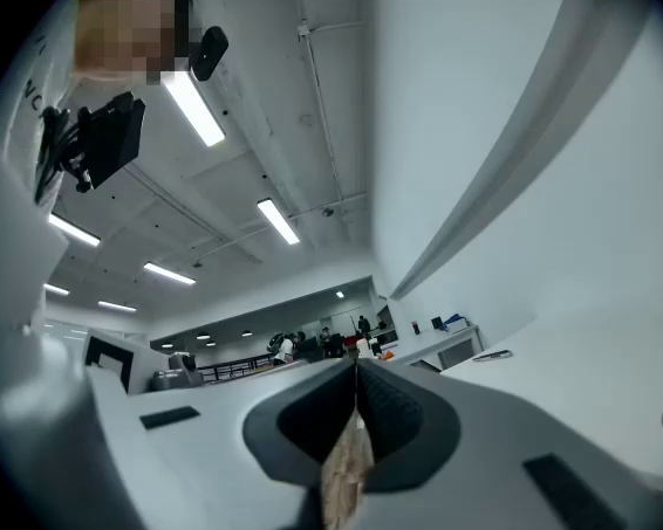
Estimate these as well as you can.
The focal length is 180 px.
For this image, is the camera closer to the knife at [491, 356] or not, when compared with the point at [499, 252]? Yes
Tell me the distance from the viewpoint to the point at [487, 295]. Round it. About 89 cm.
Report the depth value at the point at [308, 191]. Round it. Approximately 295 cm.
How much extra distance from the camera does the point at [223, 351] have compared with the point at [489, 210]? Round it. The point at [223, 351] is farther by 424 cm.
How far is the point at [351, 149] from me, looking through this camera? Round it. Roughly 219 cm from the viewpoint.
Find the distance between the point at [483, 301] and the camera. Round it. Maybe 95 cm.
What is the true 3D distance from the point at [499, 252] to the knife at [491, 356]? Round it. The distance is about 61 cm.
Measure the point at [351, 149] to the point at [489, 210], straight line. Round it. About 204 cm, straight-line.
